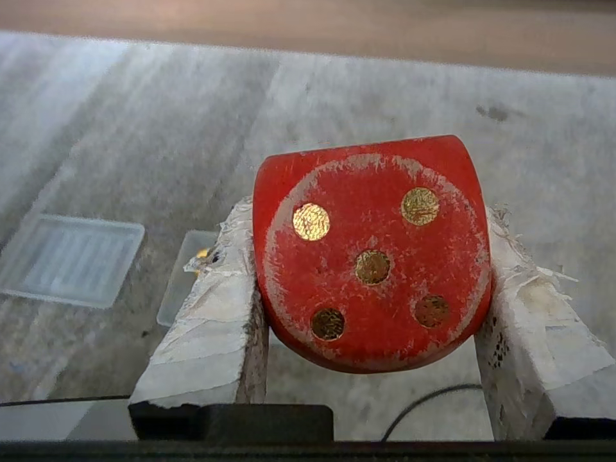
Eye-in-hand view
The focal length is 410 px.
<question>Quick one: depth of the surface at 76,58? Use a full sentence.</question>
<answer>The surface at 76,58 has a depth from the camera of 1.253 m.</answer>
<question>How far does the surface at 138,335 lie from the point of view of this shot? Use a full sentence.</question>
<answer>The distance from the camera to the surface at 138,335 is 0.767 m.</answer>
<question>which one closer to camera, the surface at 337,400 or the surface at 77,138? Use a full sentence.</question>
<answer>Of the surface at 337,400 and the surface at 77,138, the one in front from the camera's view is the surface at 337,400.</answer>
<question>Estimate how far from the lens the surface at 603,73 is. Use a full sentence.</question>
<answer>The depth of the surface at 603,73 is 0.926 m.</answer>
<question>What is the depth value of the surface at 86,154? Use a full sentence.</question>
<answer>From where the picture was taken, the surface at 86,154 is about 1.031 m away.</answer>
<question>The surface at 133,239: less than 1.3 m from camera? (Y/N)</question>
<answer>Y</answer>
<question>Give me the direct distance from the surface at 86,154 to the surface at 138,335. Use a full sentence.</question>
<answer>Going straight from the surface at 86,154 to the surface at 138,335 covers 0.514 m.</answer>
